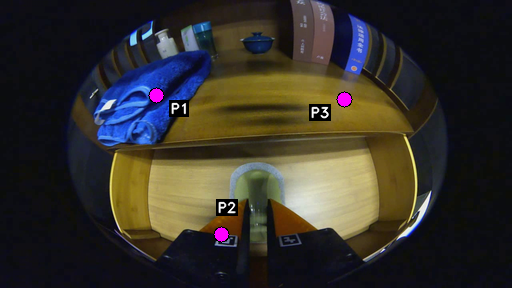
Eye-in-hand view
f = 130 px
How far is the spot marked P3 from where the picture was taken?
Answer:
120 mm
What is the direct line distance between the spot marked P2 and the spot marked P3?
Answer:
192 mm
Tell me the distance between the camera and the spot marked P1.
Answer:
85 mm
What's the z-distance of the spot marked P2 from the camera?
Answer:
70 mm
